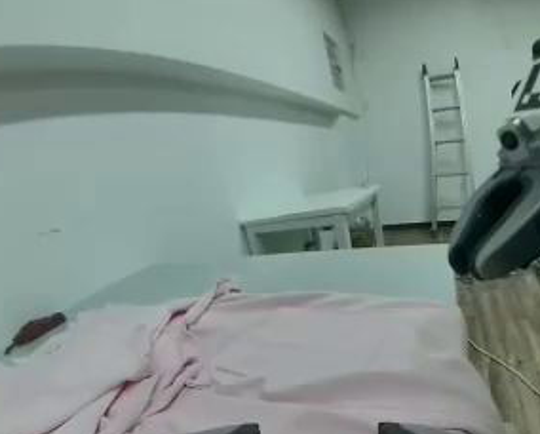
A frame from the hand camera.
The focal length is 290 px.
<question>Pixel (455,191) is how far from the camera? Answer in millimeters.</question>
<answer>2924 mm.</answer>
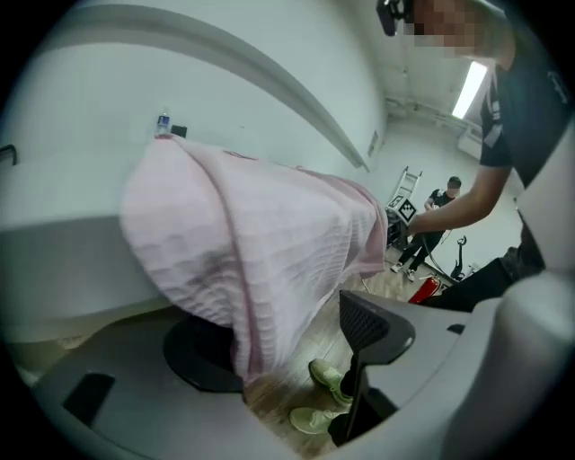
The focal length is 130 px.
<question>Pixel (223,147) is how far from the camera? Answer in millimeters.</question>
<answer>794 mm.</answer>
